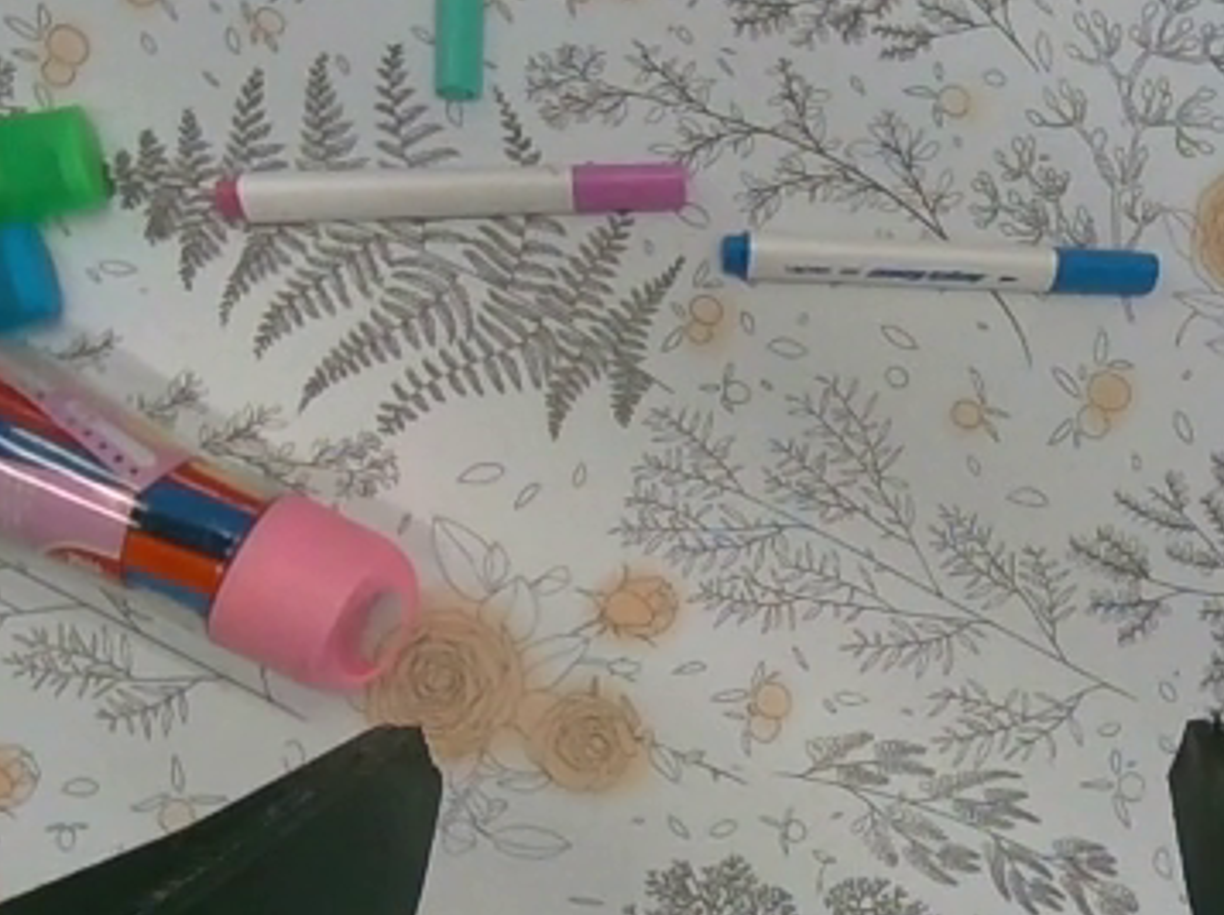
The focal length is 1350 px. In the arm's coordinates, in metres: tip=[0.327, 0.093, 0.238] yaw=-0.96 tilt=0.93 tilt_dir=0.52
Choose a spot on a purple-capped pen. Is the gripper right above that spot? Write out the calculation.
Purple-capped pen: at (389, 190)
Spot straight below the gripper: (709, 691)
Offset right in the image: about -0.087 m
Offset up in the image: about 0.133 m
Image right, in the arm's axes = (cos(yaw), sin(yaw)) = (cos(-0.96), sin(-0.96)) = (0.574, -0.819)
Image up, in the arm's axes = (-sin(yaw), cos(yaw)) = (0.819, 0.574)
Move = offset right * image right + offset up * image up = -0.087 * (0.574, -0.819) + 0.133 * (0.819, 0.574) = (0.059, 0.148) m
Goal = tip + move = (0.327, 0.093) + (0.059, 0.148) = (0.386, 0.241) m
Length of the move = sqrt(0.059^2 + 0.148^2) = 0.159 m
Lined up (within 0.02 m)? 0.159 >= 0.02, so no
